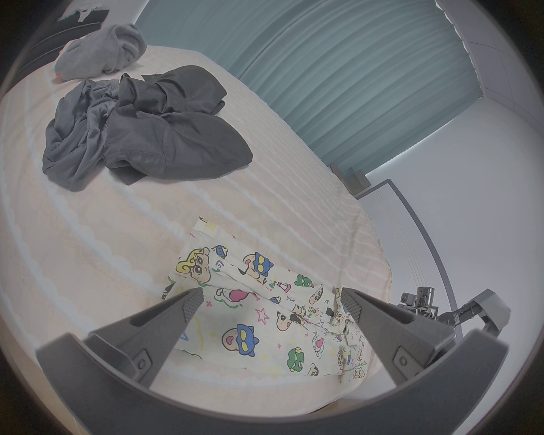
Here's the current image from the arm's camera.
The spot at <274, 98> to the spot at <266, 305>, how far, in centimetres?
155.1 centimetres
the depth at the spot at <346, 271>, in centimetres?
49.0 centimetres
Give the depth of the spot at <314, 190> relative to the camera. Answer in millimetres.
656 millimetres
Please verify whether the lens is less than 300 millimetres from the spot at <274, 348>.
yes
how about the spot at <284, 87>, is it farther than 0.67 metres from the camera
yes
